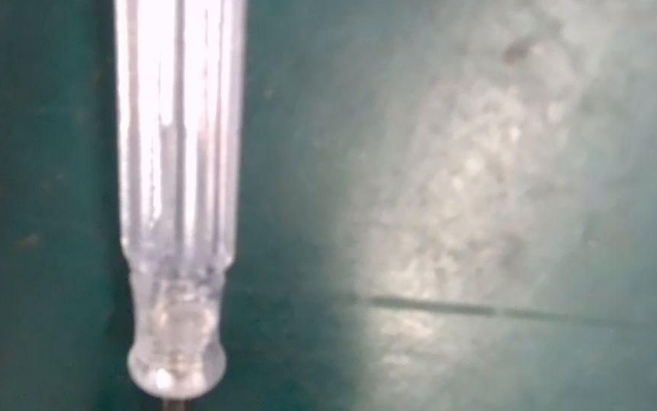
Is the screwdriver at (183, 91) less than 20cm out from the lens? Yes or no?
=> yes
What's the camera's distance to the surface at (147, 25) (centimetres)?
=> 6.4
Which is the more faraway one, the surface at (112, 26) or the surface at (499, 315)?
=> surface at (499, 315)
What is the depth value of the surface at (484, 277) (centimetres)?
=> 9.2
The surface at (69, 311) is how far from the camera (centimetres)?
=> 8.2
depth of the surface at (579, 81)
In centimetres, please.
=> 8.5
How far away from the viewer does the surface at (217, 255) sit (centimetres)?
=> 7.8
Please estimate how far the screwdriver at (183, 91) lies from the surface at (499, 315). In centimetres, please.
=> 6.2
